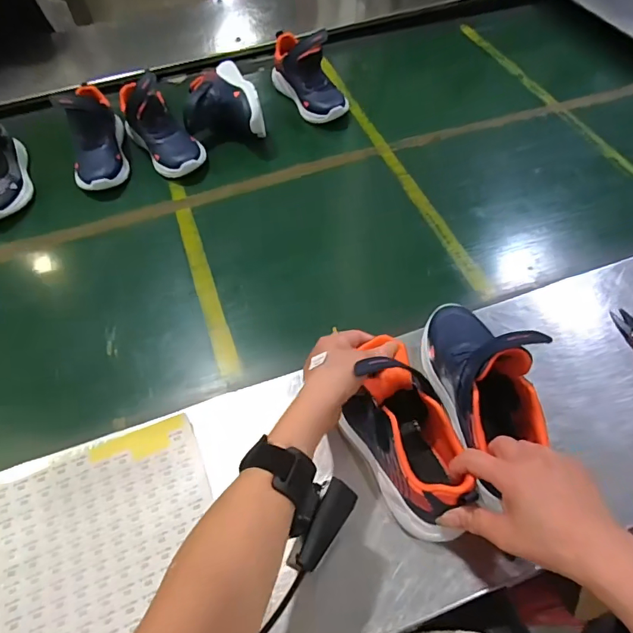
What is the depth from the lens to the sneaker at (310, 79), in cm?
80.3
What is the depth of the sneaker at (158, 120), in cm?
75.4
